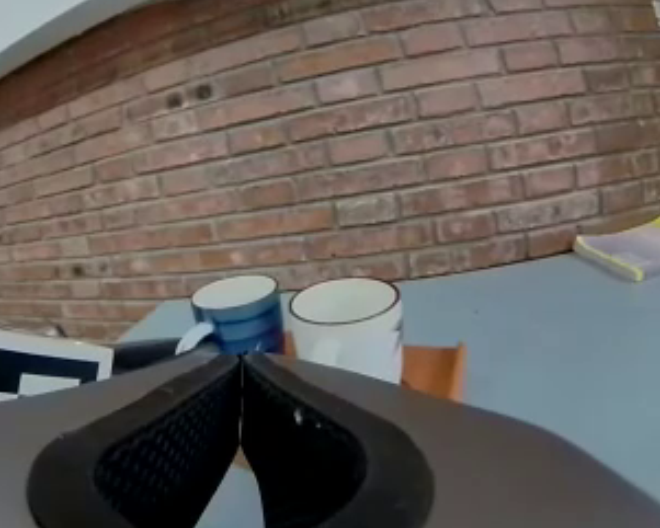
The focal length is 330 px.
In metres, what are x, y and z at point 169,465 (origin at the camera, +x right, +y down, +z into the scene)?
(-0.035, 0.050, 0.070)

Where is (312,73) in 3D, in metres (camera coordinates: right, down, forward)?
(-0.019, -0.351, 0.558)

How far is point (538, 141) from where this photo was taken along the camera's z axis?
584mm

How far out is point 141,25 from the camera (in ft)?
1.707

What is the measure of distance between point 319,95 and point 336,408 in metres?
0.601

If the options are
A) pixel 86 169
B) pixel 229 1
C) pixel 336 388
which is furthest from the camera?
pixel 86 169

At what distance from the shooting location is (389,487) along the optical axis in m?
0.055

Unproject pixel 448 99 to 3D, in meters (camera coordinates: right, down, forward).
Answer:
(0.228, -0.287, 0.568)

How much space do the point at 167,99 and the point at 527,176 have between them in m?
0.734

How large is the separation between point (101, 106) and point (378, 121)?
615 mm

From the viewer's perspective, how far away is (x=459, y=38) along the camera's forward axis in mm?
531

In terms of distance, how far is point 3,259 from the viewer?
72.9 centimetres

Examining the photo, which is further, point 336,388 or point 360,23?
point 360,23

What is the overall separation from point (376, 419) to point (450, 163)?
609 mm

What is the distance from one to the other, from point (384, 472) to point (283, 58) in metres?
0.654

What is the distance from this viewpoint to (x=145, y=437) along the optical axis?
0.061 m

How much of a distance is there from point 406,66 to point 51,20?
0.727 m

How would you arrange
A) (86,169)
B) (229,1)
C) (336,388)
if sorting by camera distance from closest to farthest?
(336,388), (229,1), (86,169)

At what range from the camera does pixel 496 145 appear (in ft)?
1.936

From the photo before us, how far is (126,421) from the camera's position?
61 millimetres

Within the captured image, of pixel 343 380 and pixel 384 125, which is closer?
pixel 343 380

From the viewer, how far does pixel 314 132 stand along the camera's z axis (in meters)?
0.594

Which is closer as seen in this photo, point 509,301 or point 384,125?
point 509,301
